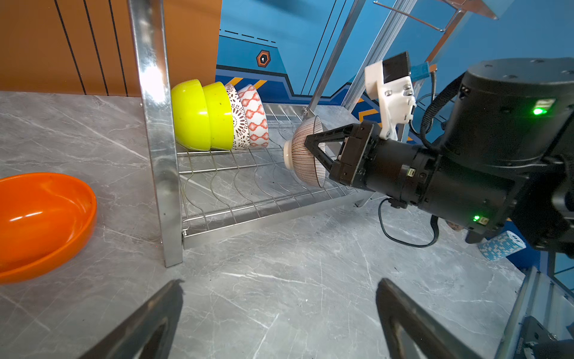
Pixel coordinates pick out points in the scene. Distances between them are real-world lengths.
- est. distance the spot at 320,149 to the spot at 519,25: 65 cm
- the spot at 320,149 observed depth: 28 cm
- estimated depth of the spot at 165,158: 17 cm
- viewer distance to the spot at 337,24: 63 cm
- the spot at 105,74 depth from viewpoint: 43 cm
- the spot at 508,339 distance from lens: 35 cm
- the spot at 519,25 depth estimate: 49 cm
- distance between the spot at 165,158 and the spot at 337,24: 69 cm
